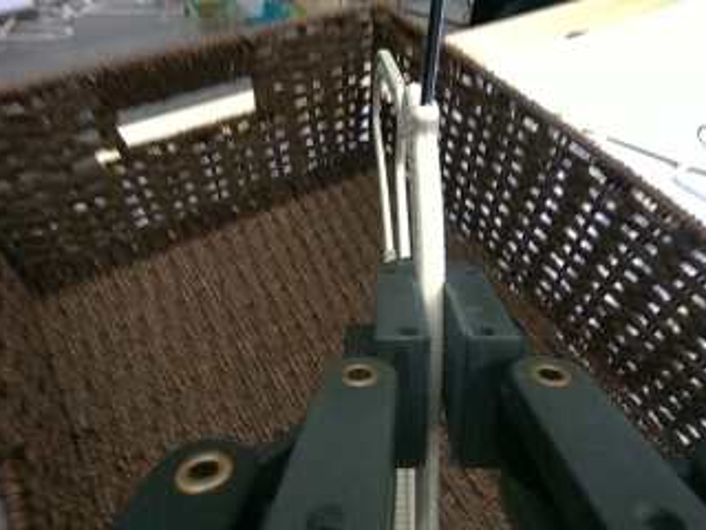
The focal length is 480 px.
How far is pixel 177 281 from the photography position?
0.972ft

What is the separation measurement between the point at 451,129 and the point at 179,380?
210mm

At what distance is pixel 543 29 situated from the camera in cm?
56.7

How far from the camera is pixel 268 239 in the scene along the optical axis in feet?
1.049

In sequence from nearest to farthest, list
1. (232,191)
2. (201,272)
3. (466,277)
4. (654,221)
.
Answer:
(466,277), (654,221), (201,272), (232,191)

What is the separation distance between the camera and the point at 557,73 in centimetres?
47.4

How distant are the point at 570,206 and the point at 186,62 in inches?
8.35

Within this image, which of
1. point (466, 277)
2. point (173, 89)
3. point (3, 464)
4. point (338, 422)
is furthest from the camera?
point (173, 89)

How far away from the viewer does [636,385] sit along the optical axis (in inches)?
9.28

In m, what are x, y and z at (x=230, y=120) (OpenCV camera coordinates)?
(-0.074, -0.088, 0.297)

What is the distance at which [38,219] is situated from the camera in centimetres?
27.0

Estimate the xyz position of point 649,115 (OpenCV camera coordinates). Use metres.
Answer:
(0.283, -0.142, 0.435)

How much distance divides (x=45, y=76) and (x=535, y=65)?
17.04 inches

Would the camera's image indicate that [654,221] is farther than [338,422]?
Yes

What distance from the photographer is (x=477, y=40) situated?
0.545 meters

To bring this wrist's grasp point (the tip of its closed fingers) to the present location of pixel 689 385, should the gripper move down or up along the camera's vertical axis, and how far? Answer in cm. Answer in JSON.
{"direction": "down", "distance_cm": 4.7}

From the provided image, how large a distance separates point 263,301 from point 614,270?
0.628 feet

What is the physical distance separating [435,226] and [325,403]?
0.149 ft

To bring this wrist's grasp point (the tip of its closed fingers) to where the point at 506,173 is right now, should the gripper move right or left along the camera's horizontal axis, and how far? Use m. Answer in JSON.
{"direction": "right", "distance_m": 0.068}

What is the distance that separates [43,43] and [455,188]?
1926 mm

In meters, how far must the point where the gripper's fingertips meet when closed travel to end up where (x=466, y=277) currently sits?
0.015

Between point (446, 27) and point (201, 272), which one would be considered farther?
point (446, 27)

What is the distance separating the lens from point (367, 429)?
6.0 centimetres

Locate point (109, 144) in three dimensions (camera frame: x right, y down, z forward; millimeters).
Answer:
(-130, -64, 265)

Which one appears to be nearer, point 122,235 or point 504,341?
point 504,341

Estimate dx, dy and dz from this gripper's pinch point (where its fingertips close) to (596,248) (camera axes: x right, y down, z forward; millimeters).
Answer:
(100, -15, 111)

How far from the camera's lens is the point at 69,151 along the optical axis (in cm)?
25.6
